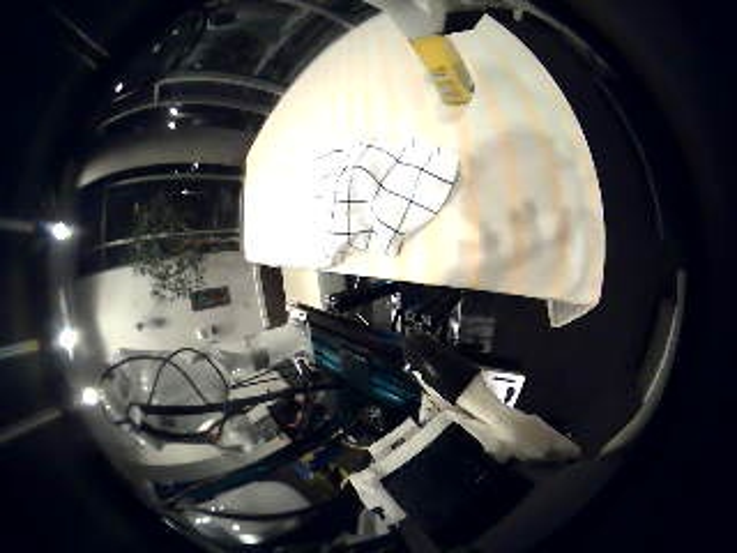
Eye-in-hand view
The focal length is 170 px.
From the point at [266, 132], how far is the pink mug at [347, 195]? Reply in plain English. I can't find the pink mug in this picture.
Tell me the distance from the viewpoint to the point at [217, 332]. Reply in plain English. The estimated depth of the point at [217, 332] from the camera is 2.391 metres.
